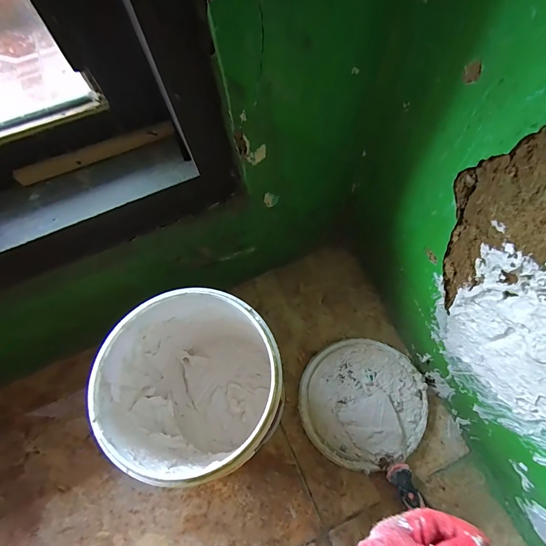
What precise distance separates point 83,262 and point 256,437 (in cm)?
28.2

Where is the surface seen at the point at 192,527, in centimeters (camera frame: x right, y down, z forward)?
(-10.5, 33.4, 42.5)

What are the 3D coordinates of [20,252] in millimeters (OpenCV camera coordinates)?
(-261, -19, 364)

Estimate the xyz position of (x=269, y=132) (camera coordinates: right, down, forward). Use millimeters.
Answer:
(-3, -134, 339)

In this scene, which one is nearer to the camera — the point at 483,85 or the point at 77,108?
the point at 483,85

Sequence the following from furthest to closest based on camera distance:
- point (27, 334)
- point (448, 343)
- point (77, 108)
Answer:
point (27, 334)
point (448, 343)
point (77, 108)

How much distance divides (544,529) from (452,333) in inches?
9.60

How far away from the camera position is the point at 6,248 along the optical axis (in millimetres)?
355

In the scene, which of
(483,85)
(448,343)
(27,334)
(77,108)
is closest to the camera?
(483,85)

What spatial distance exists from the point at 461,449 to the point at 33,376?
0.63m

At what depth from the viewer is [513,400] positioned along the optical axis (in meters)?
0.34

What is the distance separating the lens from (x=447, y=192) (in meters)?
0.33

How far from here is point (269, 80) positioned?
0.29 metres

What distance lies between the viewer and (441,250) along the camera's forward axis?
1.203 feet

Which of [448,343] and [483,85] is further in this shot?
[448,343]

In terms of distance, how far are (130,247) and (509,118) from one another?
389 millimetres

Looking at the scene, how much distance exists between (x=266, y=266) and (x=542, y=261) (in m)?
0.37

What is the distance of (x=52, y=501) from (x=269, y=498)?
296 mm

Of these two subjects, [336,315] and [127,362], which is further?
[336,315]

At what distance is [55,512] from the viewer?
1.460 ft

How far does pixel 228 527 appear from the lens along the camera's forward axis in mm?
422

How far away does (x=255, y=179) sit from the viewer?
1.252 feet

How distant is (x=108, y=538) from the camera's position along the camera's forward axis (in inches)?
16.79
